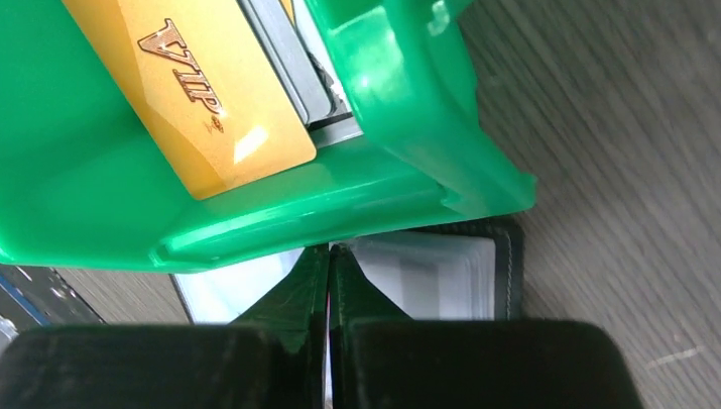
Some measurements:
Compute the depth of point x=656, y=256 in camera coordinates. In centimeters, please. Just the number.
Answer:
12.8
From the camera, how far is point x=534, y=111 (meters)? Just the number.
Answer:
0.120
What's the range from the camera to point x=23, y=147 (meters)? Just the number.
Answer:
0.108
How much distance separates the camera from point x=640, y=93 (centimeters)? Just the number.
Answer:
11.0
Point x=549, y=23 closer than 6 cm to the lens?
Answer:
No
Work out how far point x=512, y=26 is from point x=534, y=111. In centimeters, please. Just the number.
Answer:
2.3
